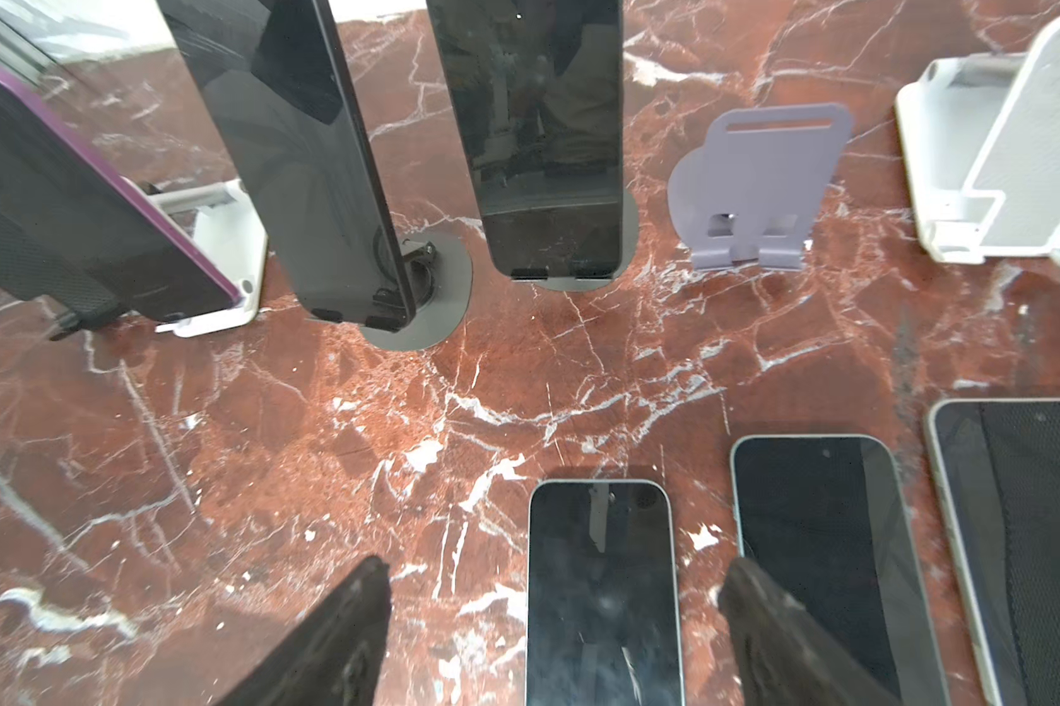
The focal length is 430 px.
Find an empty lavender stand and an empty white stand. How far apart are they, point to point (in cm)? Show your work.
Empty lavender stand: at (760, 181), depth ≈ 20.4 cm
Empty white stand: at (1043, 149), depth ≈ 18.6 cm
Difference in the image plane ≈ 11.5 cm
Depth difference = 20.4 − 18.6 = 1.8 cm
Distance = √(difference in the image plane² + depth difference²) = √(11.5² + 1.8²) = 11.6 cm
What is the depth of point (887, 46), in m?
0.282
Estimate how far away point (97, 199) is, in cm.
22.9
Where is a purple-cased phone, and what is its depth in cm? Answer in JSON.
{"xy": [79, 202], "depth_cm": 22.9}
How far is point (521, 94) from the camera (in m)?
0.172
